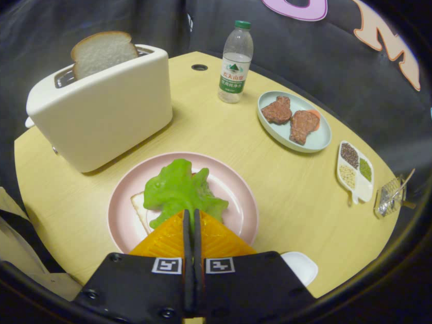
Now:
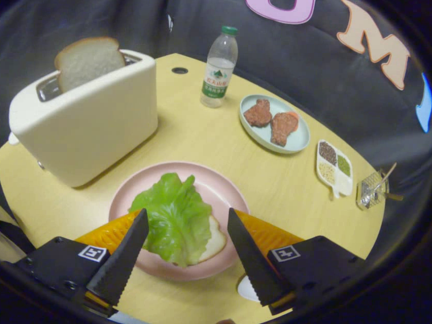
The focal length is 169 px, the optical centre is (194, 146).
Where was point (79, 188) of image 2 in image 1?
[89, 174]
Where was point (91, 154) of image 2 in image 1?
[102, 140]
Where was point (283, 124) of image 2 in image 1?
[303, 123]
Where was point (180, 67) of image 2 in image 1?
[200, 64]
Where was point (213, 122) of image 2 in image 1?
[230, 117]
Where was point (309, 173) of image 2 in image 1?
[329, 175]
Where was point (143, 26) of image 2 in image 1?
[163, 25]
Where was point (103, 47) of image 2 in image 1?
[116, 40]
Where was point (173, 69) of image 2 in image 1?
[193, 66]
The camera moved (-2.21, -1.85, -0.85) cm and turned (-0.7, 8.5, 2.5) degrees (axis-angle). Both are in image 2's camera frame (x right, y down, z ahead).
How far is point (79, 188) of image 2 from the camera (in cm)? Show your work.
Match in image 1: (89, 174)
Lens distortion: too large to triangulate
Estimated depth: about 23.6 cm
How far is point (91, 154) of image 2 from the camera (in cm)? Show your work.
Match in image 1: (102, 140)
Lens distortion: too large to triangulate
Estimated depth: about 21.3 cm
